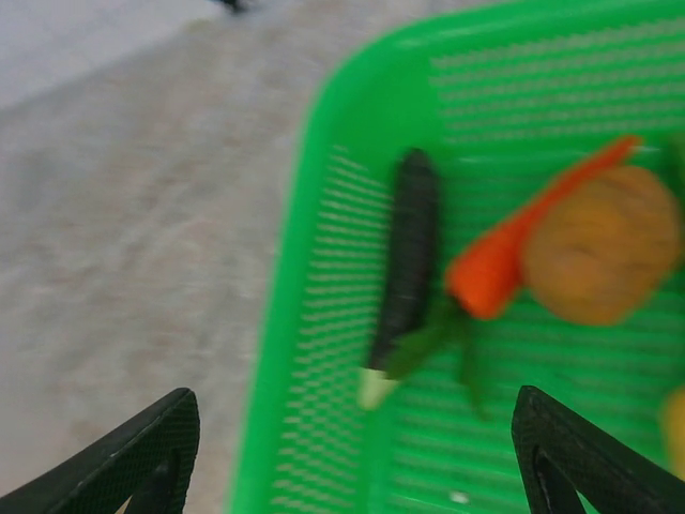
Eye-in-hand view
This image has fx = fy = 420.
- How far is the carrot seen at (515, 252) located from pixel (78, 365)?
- roughly 390 mm
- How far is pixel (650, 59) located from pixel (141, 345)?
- roughly 408 mm
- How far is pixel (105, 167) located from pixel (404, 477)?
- roughly 441 mm
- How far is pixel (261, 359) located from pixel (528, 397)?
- roughly 141 mm
